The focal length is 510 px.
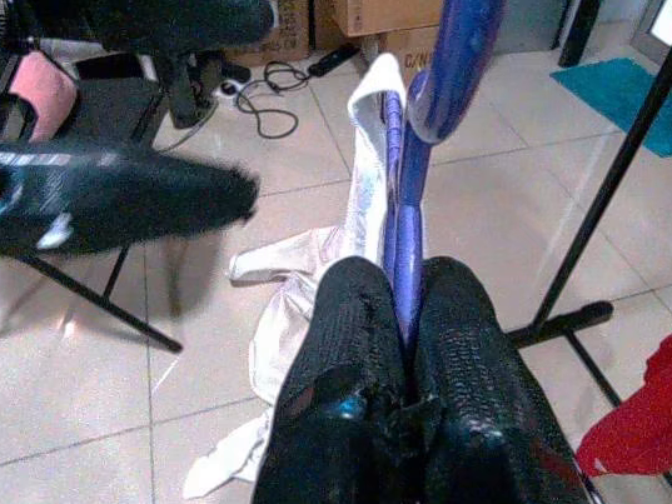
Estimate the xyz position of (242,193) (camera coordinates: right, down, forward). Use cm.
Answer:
(-2.2, -1.4, 12.2)

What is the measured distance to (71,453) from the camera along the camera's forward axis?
921 mm

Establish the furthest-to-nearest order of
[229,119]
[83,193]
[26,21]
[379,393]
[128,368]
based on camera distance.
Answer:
[229,119], [128,368], [26,21], [83,193], [379,393]

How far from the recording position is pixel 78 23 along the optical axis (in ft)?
0.516

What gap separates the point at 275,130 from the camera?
143.0 centimetres

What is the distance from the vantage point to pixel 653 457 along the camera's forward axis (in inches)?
21.35

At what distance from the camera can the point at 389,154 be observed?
4.44 inches

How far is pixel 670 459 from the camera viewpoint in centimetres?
52.9

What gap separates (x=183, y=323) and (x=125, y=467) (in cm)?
28.9

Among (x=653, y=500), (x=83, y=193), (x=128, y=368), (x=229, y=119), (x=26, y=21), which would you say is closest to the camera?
(x=83, y=193)

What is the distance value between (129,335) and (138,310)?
62mm

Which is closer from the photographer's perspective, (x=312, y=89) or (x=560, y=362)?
(x=560, y=362)

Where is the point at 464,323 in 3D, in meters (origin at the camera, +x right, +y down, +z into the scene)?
(0.018, 0.010, 0.071)

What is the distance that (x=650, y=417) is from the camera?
1.724 ft

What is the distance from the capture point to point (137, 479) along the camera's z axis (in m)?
0.880

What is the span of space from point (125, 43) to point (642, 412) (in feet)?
1.960

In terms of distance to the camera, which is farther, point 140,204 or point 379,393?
point 140,204

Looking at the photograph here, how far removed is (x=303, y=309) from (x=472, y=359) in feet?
3.005

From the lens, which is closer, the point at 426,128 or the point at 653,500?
the point at 426,128

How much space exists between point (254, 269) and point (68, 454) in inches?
18.38

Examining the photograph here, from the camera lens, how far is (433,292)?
79 millimetres

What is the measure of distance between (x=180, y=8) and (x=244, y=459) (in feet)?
2.653

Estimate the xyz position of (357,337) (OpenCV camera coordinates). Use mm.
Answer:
(3, 11, 67)
